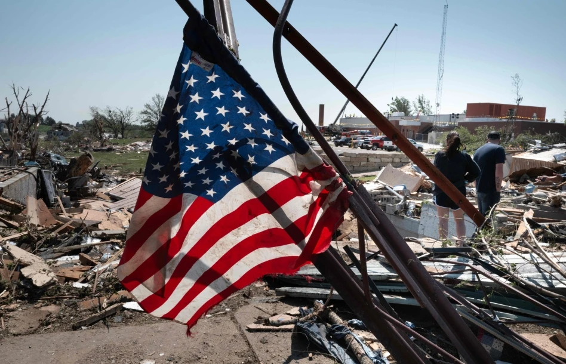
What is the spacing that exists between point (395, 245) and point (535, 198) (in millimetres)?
7890

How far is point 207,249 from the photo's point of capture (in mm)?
2152

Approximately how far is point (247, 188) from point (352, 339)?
7.74ft

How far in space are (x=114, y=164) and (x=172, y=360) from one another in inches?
887

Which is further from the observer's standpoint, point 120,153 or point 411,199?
point 120,153

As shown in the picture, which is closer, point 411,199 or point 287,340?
point 287,340

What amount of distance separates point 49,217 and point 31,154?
23.4ft

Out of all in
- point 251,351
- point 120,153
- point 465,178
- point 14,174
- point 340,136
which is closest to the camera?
point 251,351

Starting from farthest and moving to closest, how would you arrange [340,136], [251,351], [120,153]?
[340,136] > [120,153] > [251,351]

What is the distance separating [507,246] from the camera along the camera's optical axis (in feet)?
14.8

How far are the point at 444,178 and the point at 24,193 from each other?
33.1 ft

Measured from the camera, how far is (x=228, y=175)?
6.97ft

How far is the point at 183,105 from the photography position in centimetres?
203

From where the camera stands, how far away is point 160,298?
2170mm

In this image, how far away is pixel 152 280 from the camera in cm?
216

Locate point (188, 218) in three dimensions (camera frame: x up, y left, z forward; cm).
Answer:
(-21, 53, 214)

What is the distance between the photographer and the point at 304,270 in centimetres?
505

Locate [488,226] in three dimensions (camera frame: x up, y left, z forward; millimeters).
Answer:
(-599, -2761, 5117)

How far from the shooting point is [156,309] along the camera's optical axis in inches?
85.4

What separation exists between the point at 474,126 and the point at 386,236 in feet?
147

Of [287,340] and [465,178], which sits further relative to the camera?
[465,178]

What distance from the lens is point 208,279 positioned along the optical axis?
2.15 meters

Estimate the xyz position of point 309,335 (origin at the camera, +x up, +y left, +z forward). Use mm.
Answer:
(-1599, -277, 3969)
